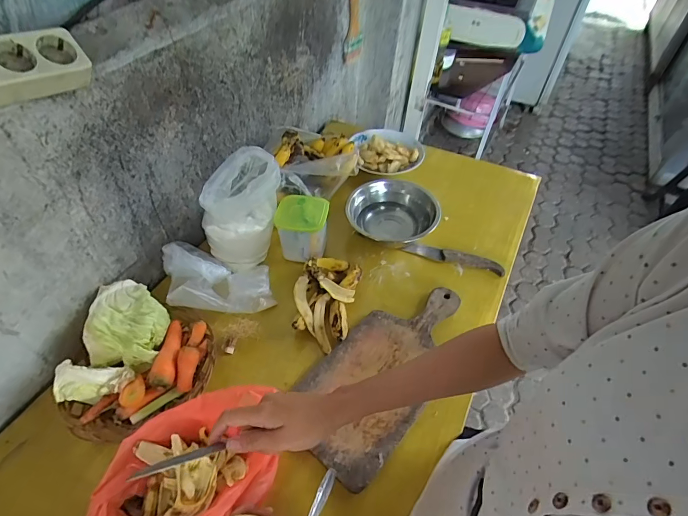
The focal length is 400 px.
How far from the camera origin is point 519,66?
2.107m

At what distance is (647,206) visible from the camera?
82.78 inches

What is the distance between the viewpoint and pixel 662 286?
247 mm

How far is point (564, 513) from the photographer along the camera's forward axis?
0.773 ft

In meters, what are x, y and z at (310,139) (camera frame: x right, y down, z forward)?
(-0.076, -0.267, 0.894)

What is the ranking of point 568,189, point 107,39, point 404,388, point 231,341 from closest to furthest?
point 404,388
point 107,39
point 231,341
point 568,189

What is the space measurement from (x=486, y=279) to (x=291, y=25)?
681 mm

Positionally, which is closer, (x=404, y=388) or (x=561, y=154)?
(x=404, y=388)

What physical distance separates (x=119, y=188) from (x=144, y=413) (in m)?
0.345

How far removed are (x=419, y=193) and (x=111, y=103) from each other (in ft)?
1.900

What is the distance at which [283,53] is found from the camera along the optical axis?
0.879 meters

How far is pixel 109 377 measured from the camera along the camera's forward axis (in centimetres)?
57.4

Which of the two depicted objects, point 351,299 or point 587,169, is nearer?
point 351,299

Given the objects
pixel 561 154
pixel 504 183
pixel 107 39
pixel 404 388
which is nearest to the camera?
pixel 404 388

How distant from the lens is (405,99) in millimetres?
1455

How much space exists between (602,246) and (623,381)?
1991 millimetres

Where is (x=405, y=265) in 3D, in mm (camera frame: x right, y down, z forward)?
(126, 15, 805)

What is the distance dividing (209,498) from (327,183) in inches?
24.54

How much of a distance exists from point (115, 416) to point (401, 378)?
1.445ft

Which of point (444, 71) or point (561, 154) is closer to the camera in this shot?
point (444, 71)

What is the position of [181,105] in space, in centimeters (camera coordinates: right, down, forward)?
(-27.6, -25.9, 67.2)

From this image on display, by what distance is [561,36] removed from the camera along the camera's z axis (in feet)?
7.696

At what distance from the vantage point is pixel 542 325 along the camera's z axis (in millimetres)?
363
